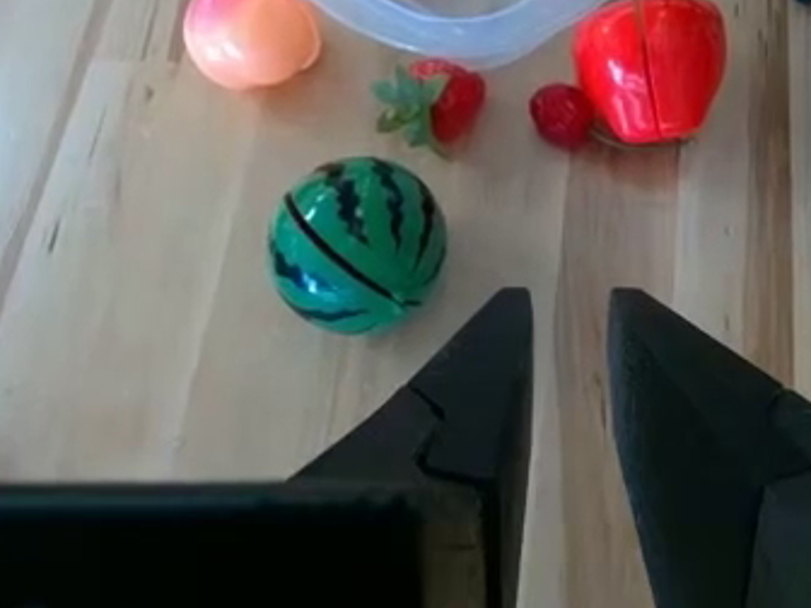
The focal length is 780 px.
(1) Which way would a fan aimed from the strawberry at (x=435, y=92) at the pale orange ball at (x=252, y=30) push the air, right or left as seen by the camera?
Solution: Left.
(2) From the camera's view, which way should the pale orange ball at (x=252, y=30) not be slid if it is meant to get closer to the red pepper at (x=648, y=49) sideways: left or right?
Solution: Left.
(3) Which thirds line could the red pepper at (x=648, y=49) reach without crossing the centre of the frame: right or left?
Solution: Right.
